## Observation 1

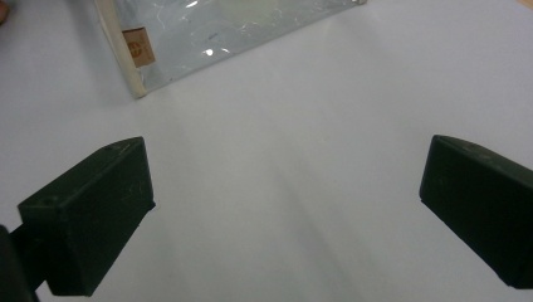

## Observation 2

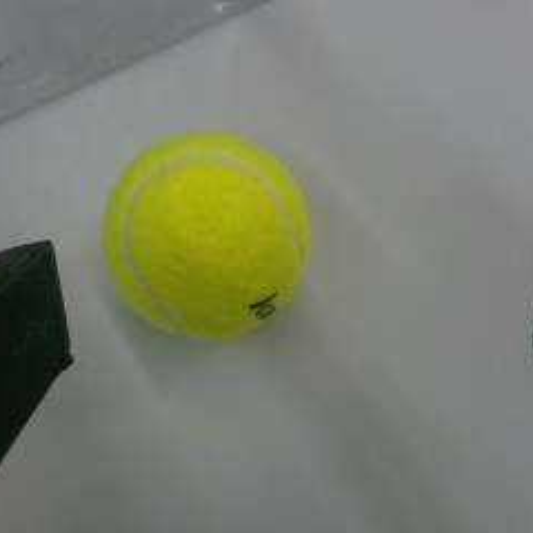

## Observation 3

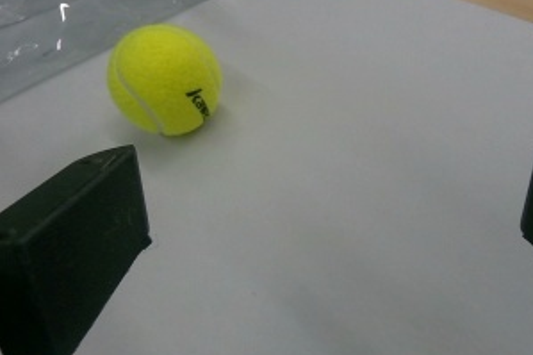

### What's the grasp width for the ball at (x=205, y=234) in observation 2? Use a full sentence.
The ball at (x=205, y=234) in observation 2 is approximately 63 mm in width.

